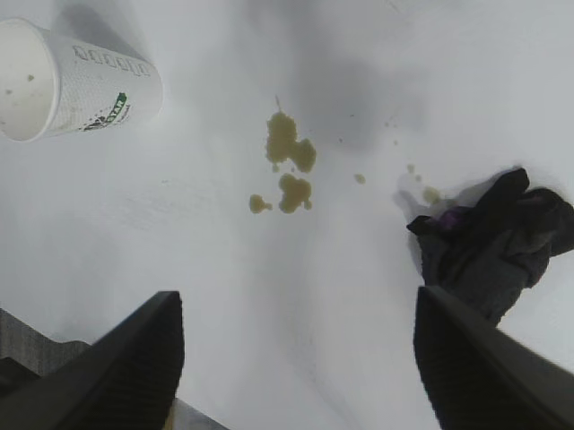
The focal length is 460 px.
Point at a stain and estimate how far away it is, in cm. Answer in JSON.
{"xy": [296, 188], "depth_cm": 35.8}
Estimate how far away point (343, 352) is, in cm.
36.1
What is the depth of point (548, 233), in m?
0.26
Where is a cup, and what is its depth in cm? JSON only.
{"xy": [63, 84], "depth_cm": 27.7}
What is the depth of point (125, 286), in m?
0.45
